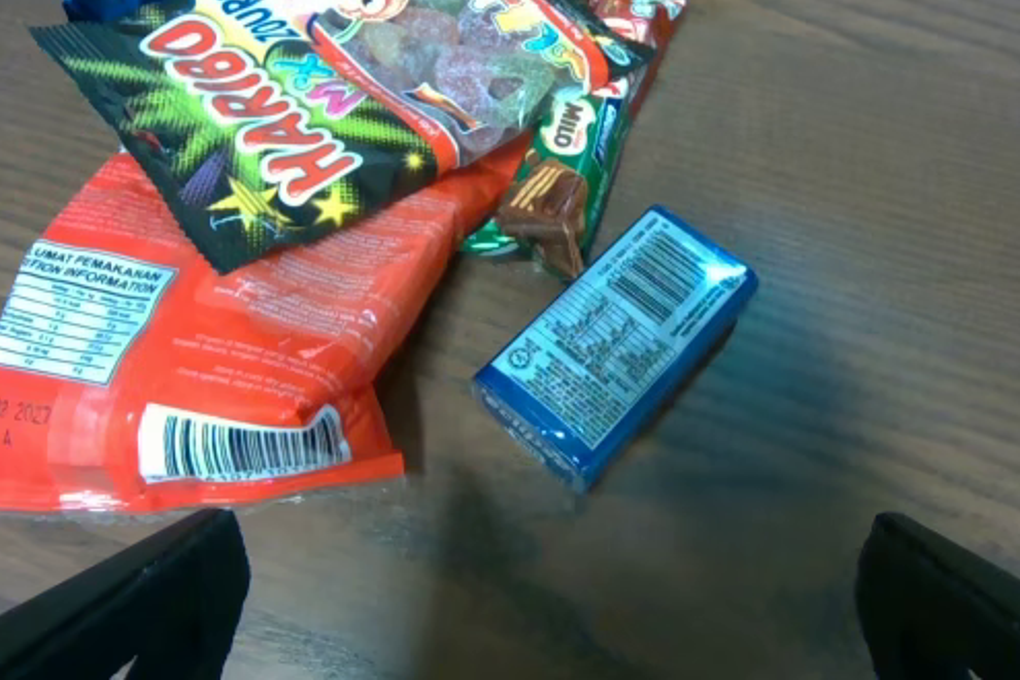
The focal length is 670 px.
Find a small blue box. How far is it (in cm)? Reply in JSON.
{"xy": [594, 363], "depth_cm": 17.2}
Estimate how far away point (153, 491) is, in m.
0.14
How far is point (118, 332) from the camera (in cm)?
14.7
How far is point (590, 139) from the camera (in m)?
0.21
